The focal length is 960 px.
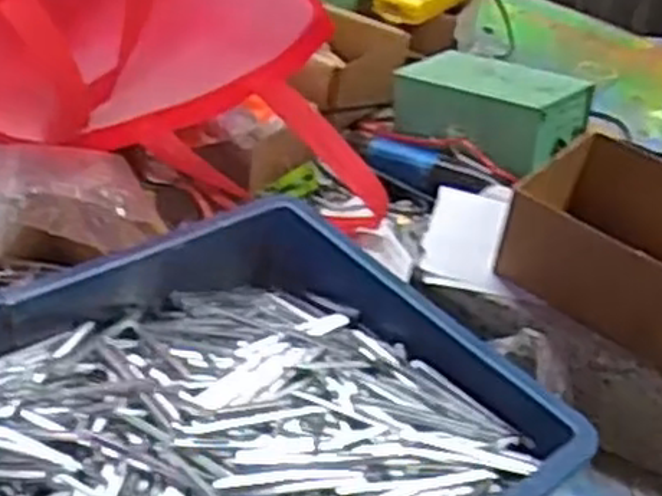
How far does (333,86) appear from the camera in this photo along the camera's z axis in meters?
0.862

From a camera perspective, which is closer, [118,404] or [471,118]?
[118,404]

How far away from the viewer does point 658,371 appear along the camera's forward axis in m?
0.587

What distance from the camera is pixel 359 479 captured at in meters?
0.525

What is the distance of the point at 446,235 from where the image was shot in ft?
2.140

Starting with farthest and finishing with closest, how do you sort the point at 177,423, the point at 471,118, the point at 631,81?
1. the point at 631,81
2. the point at 471,118
3. the point at 177,423

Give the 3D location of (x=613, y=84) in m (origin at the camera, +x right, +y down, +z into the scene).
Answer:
(0.322, -0.187, 1.082)

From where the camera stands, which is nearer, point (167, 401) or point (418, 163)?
point (167, 401)

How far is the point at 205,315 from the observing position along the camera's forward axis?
2.058 feet

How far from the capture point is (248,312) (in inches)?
24.91

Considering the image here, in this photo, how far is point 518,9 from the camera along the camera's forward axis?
1.189m

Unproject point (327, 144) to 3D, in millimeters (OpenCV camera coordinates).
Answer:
(-3, -79, 737)

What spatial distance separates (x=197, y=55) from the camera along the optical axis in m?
0.806

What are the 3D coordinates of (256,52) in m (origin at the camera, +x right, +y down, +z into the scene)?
(-0.063, -0.166, 0.819)

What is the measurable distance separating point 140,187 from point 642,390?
36.5 centimetres

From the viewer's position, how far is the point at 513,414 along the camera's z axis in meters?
0.564

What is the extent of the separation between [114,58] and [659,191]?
15.11 inches

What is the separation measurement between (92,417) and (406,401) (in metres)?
0.184

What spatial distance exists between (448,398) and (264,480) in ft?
0.422

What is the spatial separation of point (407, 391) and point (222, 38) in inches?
14.82

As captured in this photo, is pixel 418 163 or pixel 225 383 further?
pixel 418 163

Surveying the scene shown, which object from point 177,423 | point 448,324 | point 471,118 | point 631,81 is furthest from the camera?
point 631,81

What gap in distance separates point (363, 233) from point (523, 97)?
175 millimetres
